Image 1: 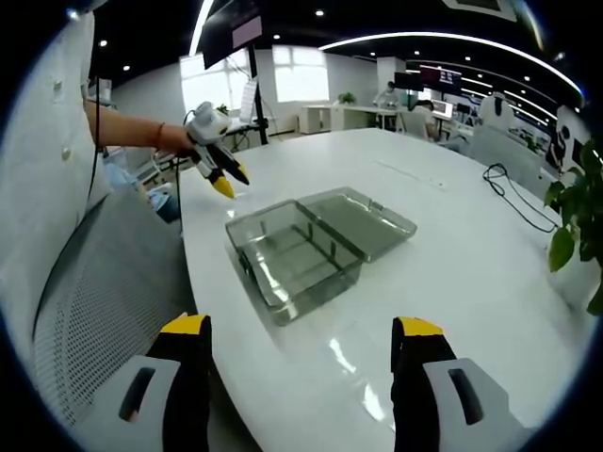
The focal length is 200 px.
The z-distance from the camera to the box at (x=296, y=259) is 274 millimeters.
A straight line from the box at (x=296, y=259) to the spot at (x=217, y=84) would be 5136 millimeters long.
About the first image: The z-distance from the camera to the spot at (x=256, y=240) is 310 millimeters.
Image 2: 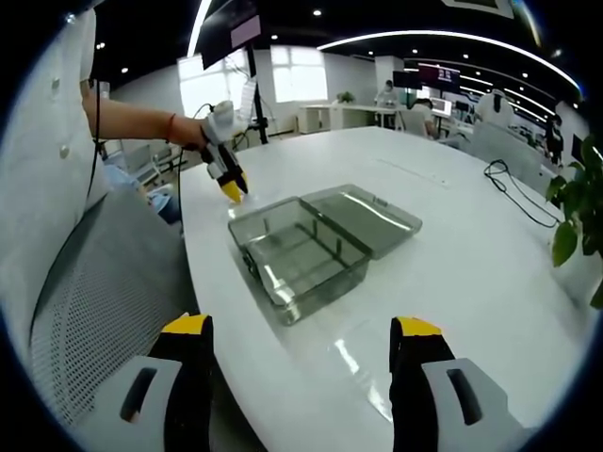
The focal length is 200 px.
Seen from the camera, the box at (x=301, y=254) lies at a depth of 273 millimeters.
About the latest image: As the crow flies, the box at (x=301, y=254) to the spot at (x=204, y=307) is 149 millimeters.
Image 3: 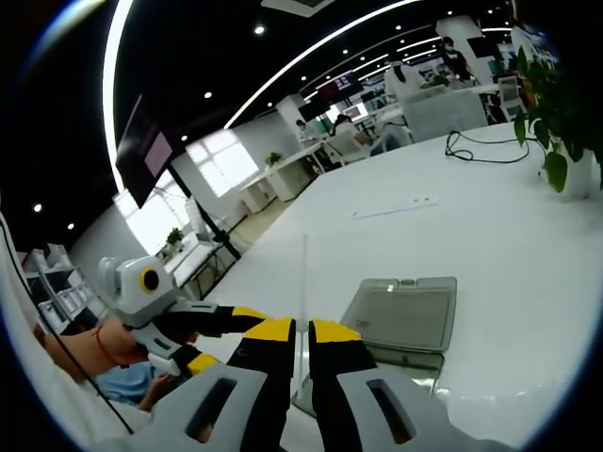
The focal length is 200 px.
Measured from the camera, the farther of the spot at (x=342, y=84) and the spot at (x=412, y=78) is the spot at (x=342, y=84).
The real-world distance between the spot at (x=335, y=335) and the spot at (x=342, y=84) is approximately 2868 millimeters.
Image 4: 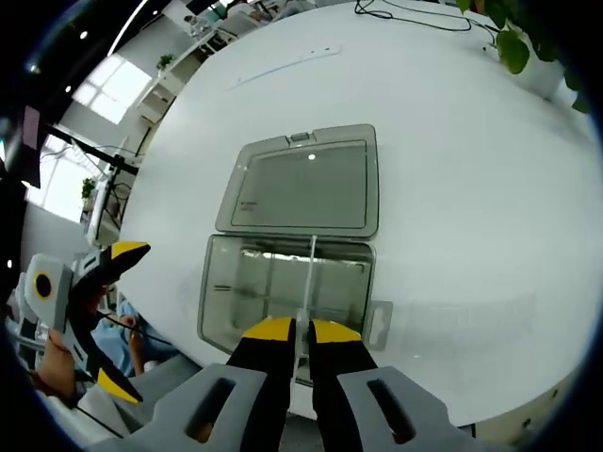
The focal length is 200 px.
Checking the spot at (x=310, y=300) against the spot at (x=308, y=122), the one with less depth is the spot at (x=310, y=300).
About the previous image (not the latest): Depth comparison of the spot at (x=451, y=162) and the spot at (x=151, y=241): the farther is the spot at (x=151, y=241).
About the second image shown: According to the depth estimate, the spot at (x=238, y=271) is 257 millimeters from the camera.
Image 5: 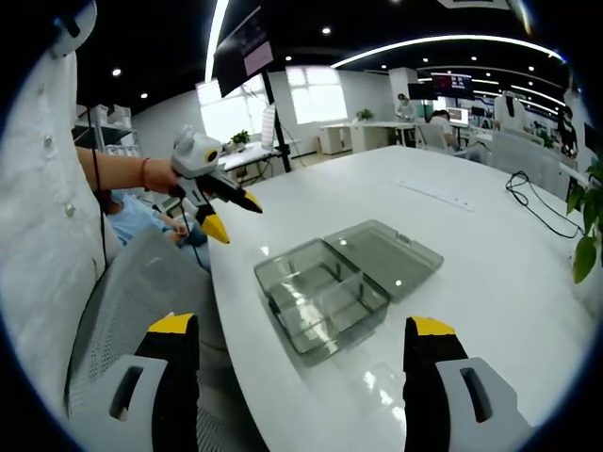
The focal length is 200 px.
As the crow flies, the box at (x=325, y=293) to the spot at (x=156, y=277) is 245 millimeters.
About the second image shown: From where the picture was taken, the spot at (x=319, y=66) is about 4162 millimeters away.
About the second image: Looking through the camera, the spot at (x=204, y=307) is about 211 millimeters away.
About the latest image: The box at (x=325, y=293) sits 217 millimeters from the camera.
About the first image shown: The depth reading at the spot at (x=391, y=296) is 213 millimeters.
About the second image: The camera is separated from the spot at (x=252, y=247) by 292 millimeters.
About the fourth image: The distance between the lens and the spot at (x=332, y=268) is 183 millimeters.
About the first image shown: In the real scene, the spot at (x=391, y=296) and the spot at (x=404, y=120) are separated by 2365 millimeters, point to point.
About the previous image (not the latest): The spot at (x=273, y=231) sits 183 millimeters from the camera.
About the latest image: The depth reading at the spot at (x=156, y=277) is 235 millimeters.
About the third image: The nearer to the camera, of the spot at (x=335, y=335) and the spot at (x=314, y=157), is the spot at (x=335, y=335).
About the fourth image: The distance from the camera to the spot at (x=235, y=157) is 286 millimeters.
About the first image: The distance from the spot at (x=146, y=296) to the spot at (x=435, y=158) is 942 millimeters.
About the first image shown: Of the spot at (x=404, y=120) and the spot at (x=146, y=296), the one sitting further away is the spot at (x=404, y=120).
